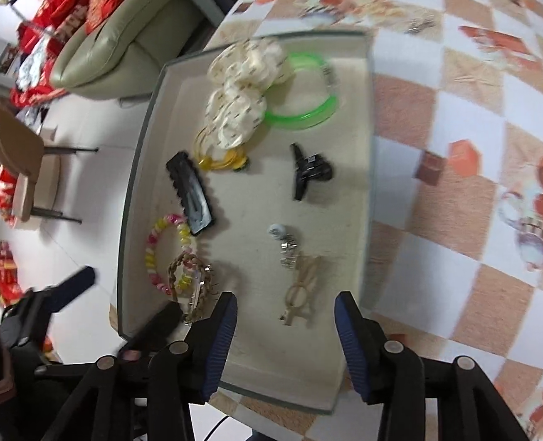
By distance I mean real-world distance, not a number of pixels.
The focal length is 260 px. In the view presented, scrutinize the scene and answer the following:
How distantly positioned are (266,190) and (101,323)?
1465 mm

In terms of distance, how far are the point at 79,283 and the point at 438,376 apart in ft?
0.781

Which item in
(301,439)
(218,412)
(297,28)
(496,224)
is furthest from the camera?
(218,412)

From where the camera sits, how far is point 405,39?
17.6 cm

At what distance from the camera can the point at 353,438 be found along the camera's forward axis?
0.489 feet

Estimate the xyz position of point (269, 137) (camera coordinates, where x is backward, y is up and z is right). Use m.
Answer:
(-0.205, 0.069, -0.002)

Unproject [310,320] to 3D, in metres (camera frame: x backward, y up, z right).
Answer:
(-0.178, -0.074, 0.029)

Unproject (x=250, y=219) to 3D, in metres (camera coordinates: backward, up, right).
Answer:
(-0.202, 0.001, -0.017)

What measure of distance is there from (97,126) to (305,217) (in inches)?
68.77

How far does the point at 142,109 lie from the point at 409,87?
134.0cm

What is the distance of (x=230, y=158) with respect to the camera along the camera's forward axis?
0.203 m

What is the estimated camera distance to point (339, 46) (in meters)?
0.180

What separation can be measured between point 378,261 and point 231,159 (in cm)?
13.8

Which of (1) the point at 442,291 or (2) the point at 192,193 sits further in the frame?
(2) the point at 192,193

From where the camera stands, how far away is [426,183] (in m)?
0.162

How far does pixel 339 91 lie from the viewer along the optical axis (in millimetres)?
190

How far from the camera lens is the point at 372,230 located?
0.174 meters

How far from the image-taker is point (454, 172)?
0.507ft

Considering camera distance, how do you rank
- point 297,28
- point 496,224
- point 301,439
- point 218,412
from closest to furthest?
1. point 496,224
2. point 301,439
3. point 297,28
4. point 218,412

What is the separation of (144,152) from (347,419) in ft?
1.009

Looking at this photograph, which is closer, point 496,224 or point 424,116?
point 496,224

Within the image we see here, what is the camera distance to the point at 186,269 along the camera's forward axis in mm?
212

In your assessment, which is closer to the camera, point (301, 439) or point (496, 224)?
point (496, 224)
